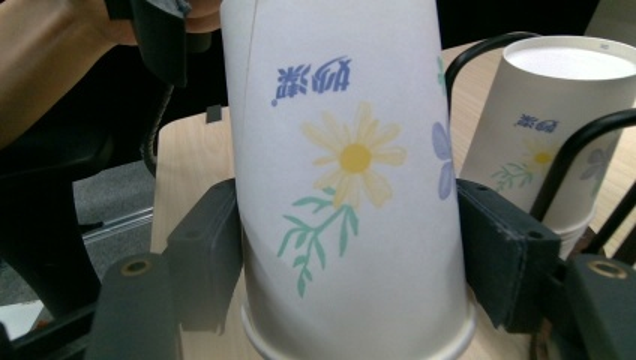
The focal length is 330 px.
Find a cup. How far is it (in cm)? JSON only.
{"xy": [356, 281], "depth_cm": 6.6}
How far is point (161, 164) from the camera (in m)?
0.36
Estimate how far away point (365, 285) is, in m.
0.07
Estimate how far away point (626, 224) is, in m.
0.23
